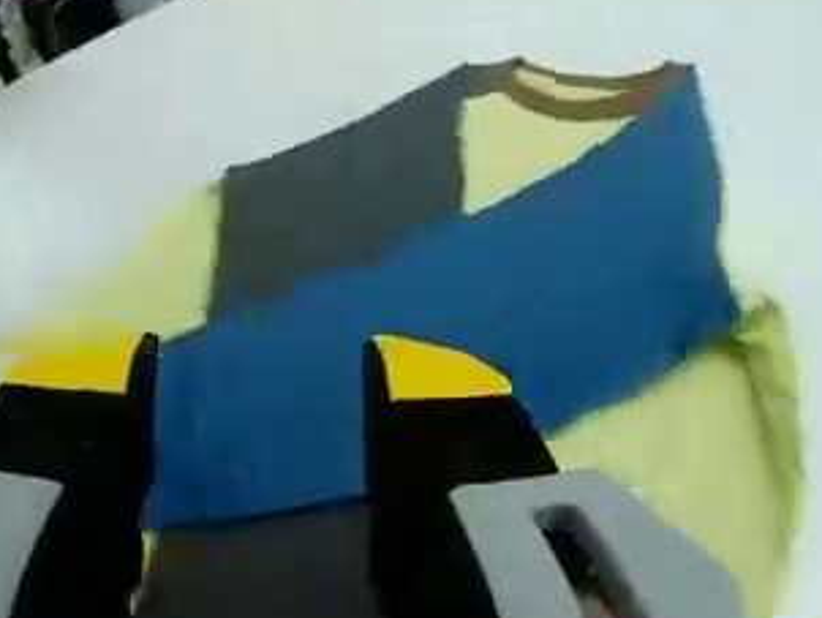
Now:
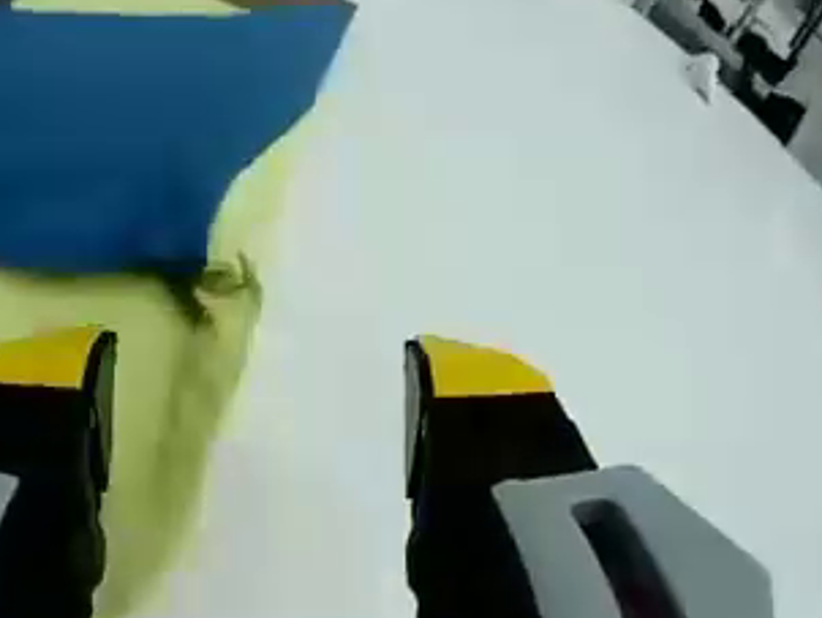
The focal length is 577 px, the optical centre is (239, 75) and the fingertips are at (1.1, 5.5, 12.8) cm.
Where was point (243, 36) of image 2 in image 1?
[643, 139]
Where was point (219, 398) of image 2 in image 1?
[791, 392]
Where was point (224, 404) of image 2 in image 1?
[795, 393]
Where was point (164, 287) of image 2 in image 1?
[714, 348]
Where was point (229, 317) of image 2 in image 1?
[772, 337]
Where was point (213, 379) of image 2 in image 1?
[782, 383]
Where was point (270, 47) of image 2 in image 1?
[666, 136]
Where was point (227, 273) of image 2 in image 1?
[756, 311]
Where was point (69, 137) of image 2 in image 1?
[593, 284]
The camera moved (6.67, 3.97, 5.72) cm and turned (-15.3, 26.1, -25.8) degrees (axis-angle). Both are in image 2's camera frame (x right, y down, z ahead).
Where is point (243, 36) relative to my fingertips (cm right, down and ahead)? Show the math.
In image 1: (643, 139)
Lens distortion: too large to triangulate
Depth ~ 28.3 cm
Right of the camera = (x - centre x) * depth / focal length = (243 - 239) * 28.3 / 577 = 0.2 cm
Down from the camera = (y - centre y) * depth / focal length = (36 - 75) * 28.3 / 577 = -1.9 cm
From the fingertips = (right, down, depth) - fingertips = (0.2, -1.9, 28.3) - (1.1, 5.5, 12.8) = (-0.9, -7.4, 15.5) cm
Between the fingers? no
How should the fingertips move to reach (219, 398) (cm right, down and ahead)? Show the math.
In image 1: (791, 392)
Lens distortion: too large to triangulate
Depth ~ 14.0 cm
Right of the camera ~ -0.6 cm
Down from the camera ~ 8.8 cm
From the fingertips = (right, down, depth) - fingertips = (-0.6, 8.8, 14.0) - (1.1, 5.5, 12.8) = (-1.7, 3.3, 1.2) cm
Between the fingers? no
